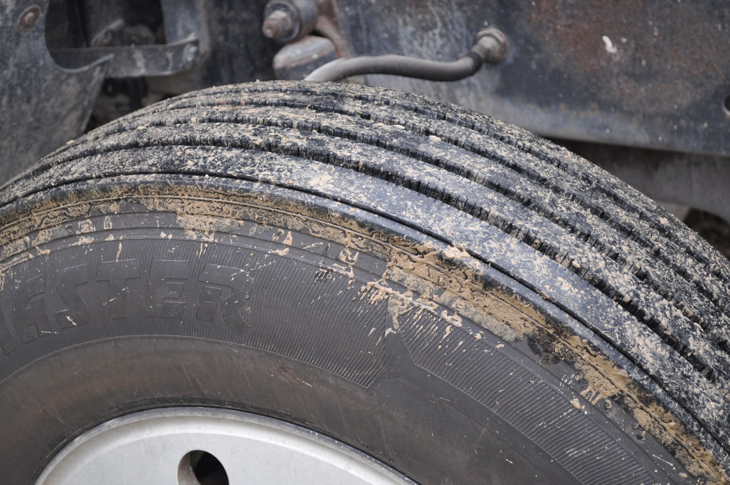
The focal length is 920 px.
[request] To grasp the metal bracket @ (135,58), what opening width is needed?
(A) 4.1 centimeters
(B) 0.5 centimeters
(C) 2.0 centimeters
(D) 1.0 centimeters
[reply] (A) 4.1 centimeters
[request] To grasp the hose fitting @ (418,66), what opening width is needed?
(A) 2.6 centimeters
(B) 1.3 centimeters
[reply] (A) 2.6 centimeters
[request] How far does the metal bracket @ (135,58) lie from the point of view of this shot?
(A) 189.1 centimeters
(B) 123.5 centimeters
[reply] (B) 123.5 centimeters
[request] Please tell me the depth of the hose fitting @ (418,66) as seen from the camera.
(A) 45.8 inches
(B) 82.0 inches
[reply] (A) 45.8 inches
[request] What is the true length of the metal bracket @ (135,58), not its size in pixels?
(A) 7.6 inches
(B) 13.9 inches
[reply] (A) 7.6 inches
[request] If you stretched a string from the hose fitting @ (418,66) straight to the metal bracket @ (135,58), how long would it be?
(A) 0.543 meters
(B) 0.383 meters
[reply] (B) 0.383 meters
